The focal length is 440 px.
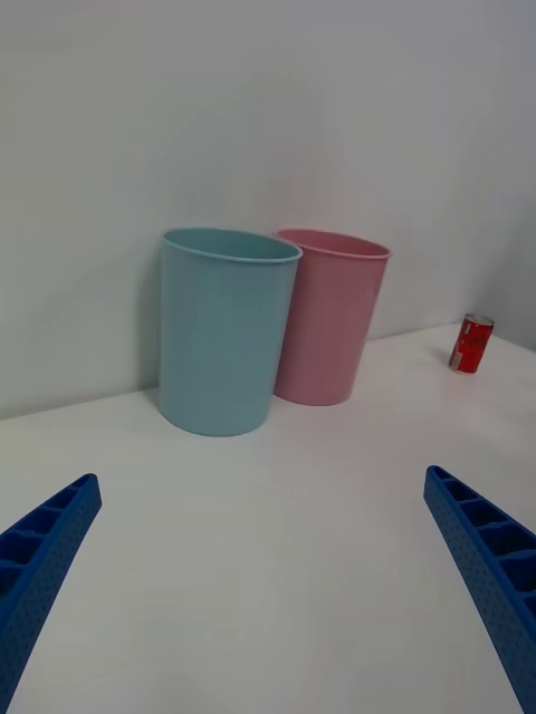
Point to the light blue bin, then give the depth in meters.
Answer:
[222,329], 0.470 meters

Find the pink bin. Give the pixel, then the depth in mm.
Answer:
(331, 318), 577 mm

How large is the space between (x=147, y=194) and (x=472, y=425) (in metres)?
0.544

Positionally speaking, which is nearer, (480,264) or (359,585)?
(359,585)

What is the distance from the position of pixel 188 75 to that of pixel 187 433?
0.409m

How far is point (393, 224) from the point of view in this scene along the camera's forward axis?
784mm

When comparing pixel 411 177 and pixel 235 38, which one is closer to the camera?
pixel 235 38

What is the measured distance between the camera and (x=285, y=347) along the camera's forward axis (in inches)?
24.11

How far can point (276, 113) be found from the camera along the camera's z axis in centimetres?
56.6

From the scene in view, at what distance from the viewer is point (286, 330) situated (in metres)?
0.598

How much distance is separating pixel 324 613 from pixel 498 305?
1029 millimetres

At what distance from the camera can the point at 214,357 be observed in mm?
486

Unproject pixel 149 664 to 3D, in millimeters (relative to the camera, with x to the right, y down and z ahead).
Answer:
(-78, 202, 288)

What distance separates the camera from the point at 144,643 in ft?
0.979

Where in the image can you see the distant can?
[471,343]

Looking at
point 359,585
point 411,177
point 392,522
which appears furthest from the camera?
point 411,177

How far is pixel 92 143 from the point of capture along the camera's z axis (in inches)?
18.00

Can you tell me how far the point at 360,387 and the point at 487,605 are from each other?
612 mm

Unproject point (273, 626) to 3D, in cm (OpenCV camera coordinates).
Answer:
(0.5, 19.8, 32.3)

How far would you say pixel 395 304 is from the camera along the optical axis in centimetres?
89.9
